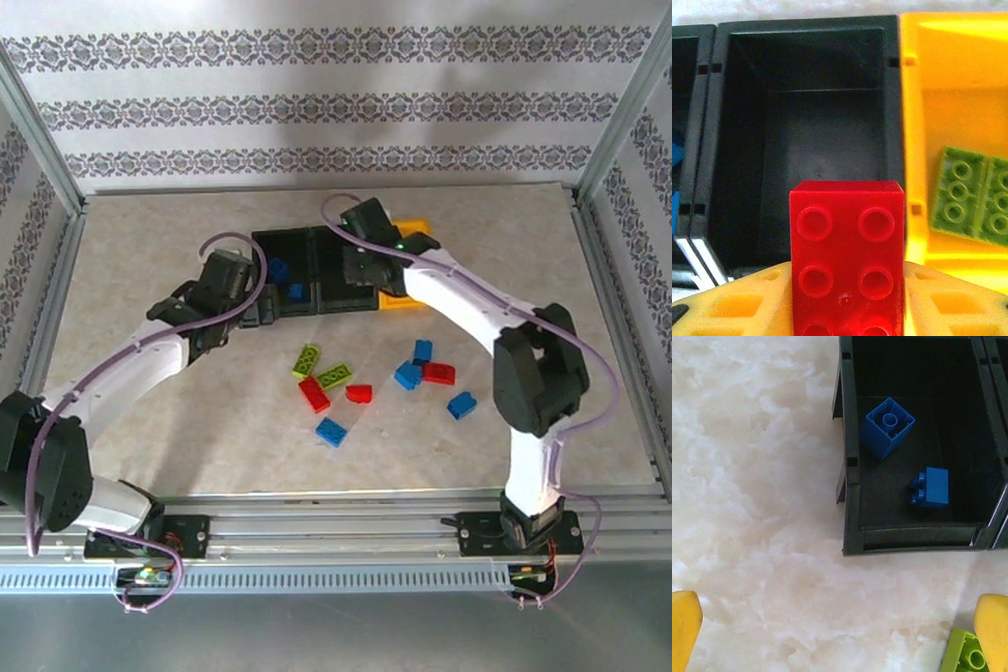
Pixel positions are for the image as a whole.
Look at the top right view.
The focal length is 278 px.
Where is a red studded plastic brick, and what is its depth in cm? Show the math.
Pixel: (846, 246)
Opposite edges: (792, 258), (903, 258)
Size in the image = 903 - 792 = 111 px
Real size ≈ 3.1 cm
Distance = focal length × real size / size in the image = 278 × 3.1 / 111 = 7.8 cm
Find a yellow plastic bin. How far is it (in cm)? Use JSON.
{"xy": [985, 63], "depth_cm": 20.6}
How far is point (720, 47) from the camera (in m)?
0.178
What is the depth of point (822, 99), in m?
0.248
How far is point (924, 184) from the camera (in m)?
0.149
